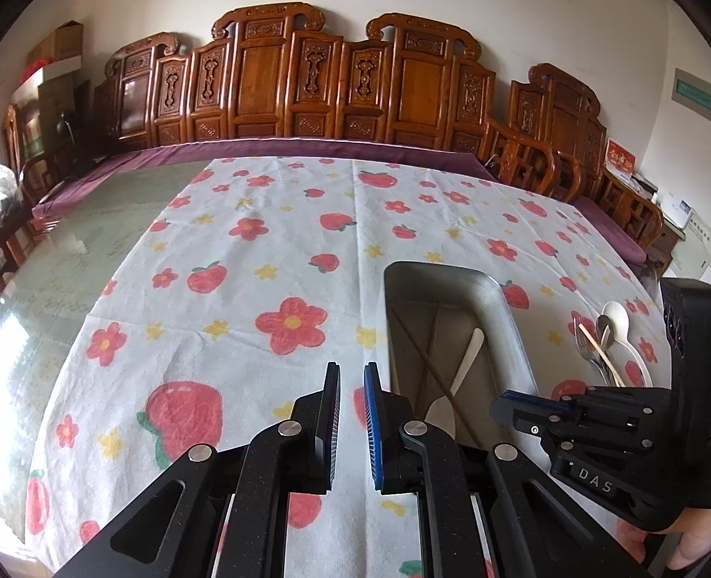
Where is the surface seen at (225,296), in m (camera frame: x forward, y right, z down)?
(0.294, -0.140, 0.007)

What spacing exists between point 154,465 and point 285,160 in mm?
609

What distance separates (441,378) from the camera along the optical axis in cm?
24.7

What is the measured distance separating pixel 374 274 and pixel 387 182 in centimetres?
28.5

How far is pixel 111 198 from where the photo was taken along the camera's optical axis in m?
0.459

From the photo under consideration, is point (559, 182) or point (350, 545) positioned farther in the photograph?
point (559, 182)

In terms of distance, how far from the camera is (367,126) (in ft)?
3.701

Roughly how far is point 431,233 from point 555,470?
37.1cm

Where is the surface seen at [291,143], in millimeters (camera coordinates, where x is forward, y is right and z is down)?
(1037, -250, -575)

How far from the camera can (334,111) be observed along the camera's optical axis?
1085mm

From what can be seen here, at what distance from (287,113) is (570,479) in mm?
1363

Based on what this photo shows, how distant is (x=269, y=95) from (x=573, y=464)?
1.406 metres

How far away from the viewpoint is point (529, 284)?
368 millimetres

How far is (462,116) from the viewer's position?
1096 mm

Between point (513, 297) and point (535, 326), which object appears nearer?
point (535, 326)

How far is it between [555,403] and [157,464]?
290 millimetres

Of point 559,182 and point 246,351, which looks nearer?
point 246,351

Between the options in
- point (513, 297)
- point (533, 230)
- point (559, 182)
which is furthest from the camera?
point (559, 182)

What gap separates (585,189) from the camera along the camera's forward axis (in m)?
1.210

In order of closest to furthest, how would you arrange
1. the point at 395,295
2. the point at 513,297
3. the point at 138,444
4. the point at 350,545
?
the point at 350,545
the point at 138,444
the point at 395,295
the point at 513,297

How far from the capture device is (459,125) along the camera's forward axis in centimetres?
111.6

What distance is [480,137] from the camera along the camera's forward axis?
113.7 centimetres

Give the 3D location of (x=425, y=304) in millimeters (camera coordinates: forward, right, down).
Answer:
(311, 76, 17)
